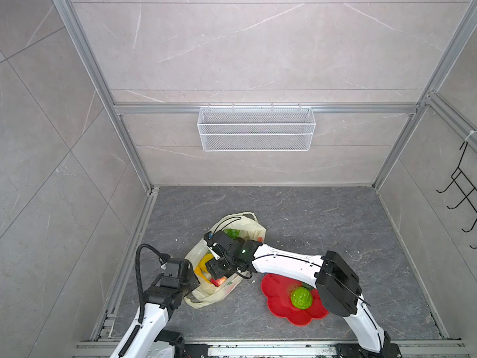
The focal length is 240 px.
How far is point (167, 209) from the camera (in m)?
1.143
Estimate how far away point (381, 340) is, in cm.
63.7
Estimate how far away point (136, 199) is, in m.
1.177
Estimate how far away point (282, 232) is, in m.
1.055
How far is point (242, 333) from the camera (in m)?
0.800
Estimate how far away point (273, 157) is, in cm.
114.1
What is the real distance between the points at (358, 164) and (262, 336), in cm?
88.8
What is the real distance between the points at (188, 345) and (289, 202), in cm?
72.2
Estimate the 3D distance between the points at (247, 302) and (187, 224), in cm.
44.5
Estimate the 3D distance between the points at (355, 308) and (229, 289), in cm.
43.7
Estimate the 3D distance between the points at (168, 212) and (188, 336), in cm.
55.4
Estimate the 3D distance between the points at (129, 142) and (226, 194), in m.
0.484
